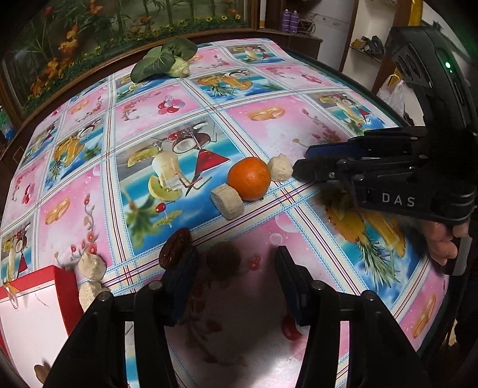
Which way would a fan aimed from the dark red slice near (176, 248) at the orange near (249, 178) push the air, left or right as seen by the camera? right
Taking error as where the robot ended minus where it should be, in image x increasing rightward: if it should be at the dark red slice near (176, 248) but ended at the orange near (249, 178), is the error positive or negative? positive
